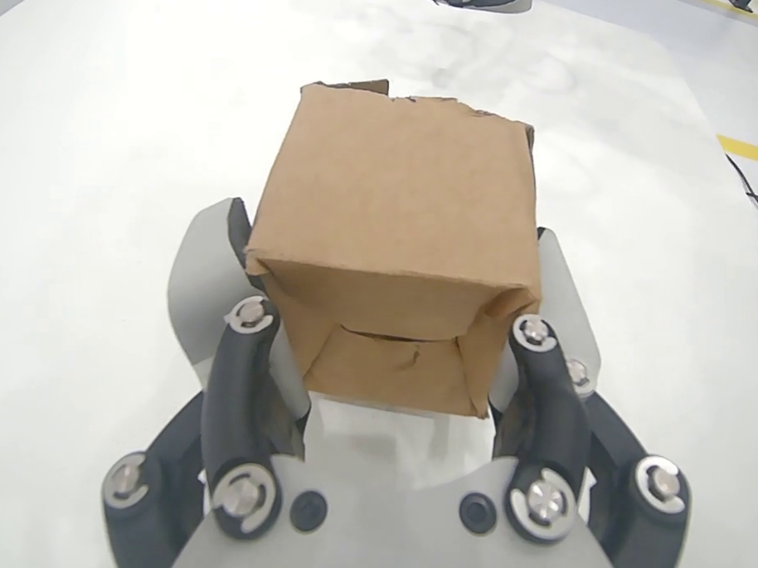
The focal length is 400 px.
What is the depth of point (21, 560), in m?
0.112
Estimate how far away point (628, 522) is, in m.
0.064
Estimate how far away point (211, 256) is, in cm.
9.2
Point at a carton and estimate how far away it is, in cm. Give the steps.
Pixel: (397, 236)
Edges: (252, 232), (538, 268)
Size in pixels = √((538 − 252)² + (268 − 232)²) = 288 px
True size ≈ 6.7 cm
Depth = focal length × true size / size in pixels = 400 × 6.7 / 288 = 9.3 cm
